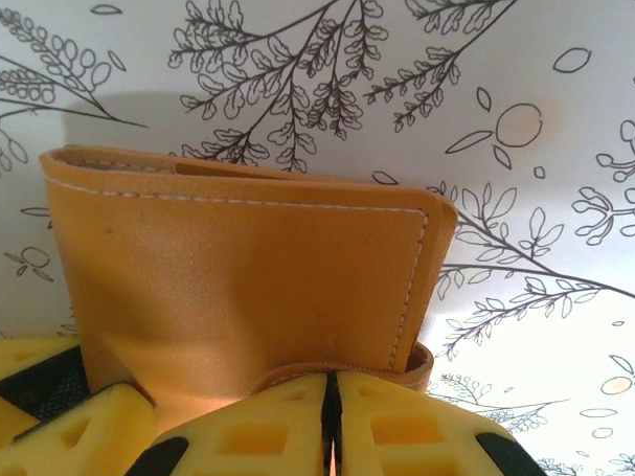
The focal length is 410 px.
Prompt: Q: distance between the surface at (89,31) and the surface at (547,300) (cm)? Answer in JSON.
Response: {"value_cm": 11.5}

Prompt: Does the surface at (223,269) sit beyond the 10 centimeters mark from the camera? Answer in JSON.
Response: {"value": false}

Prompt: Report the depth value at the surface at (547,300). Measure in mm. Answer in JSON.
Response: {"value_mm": 101}

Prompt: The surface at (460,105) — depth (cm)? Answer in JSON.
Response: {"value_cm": 7.7}

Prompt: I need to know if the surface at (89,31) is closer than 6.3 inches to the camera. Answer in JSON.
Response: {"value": true}

